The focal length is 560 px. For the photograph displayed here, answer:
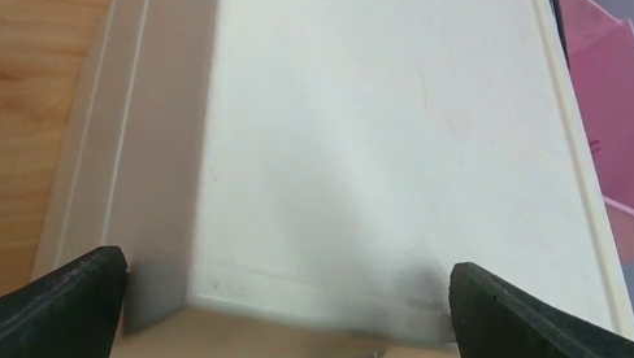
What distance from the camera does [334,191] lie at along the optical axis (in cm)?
15.2

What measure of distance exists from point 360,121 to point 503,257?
0.064 m

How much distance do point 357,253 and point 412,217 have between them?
0.026 metres

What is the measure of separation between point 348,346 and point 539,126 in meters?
0.125

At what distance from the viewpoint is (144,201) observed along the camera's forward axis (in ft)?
0.504

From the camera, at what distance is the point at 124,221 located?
6.38 inches

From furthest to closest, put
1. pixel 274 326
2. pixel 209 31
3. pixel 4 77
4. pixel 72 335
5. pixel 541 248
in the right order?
pixel 4 77 → pixel 541 248 → pixel 209 31 → pixel 274 326 → pixel 72 335

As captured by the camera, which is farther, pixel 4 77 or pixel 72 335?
pixel 4 77

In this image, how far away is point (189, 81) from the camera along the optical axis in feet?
0.502

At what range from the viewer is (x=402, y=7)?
0.200m

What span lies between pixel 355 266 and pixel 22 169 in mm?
269

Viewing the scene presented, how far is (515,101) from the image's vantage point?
21.8 centimetres

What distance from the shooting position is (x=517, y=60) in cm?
23.0

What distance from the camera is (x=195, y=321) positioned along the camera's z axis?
12.5 cm

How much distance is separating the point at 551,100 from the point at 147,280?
0.177 m

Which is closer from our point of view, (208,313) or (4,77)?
(208,313)

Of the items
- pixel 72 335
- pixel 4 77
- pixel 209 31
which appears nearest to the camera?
pixel 72 335

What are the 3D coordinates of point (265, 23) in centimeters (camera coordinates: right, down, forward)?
(-1.5, -4.4, 16.1)

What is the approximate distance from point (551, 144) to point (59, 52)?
1.057 ft

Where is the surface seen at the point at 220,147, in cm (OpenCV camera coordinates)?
(-2.4, -0.8, 13.6)

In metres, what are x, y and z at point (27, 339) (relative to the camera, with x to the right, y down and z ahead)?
(-0.049, 0.027, 0.091)

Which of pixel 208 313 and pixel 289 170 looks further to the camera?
pixel 289 170

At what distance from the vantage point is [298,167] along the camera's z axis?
14.8 centimetres
